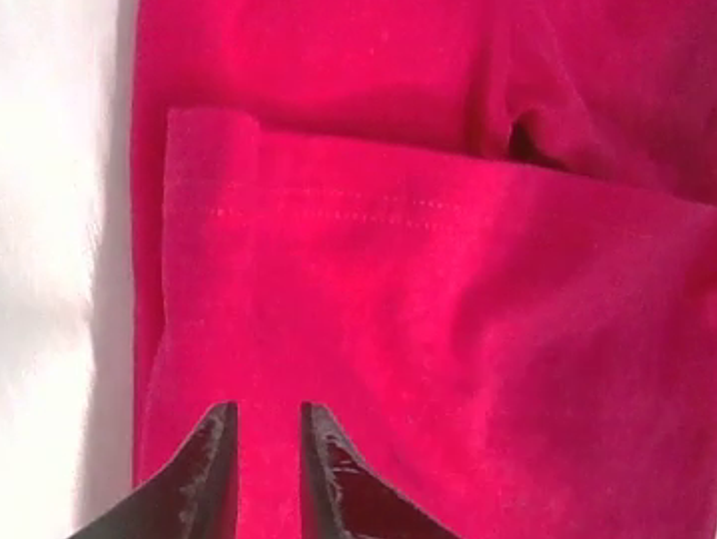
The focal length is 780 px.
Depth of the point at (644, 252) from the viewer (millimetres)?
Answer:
275 mm
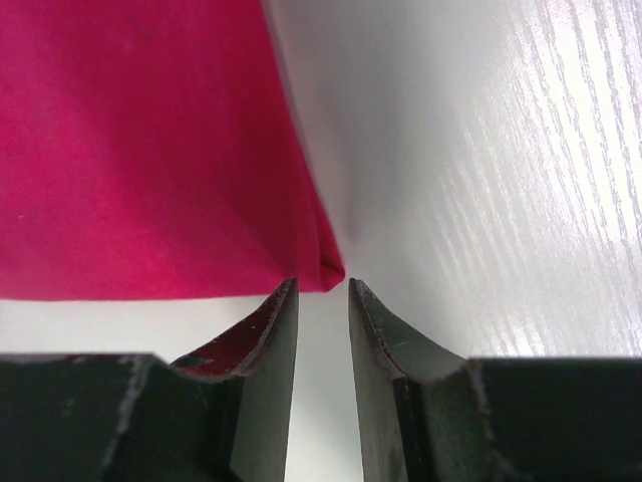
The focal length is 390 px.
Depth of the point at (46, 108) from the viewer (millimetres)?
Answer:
170 mm
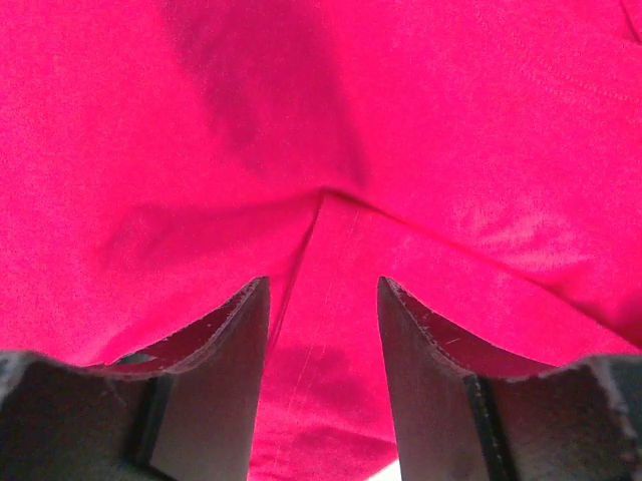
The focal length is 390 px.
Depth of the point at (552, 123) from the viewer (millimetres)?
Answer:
164 mm
